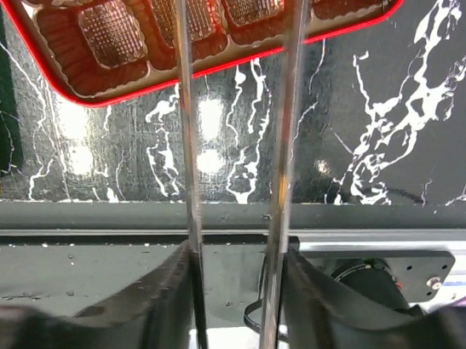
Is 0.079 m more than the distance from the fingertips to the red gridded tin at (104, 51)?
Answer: no
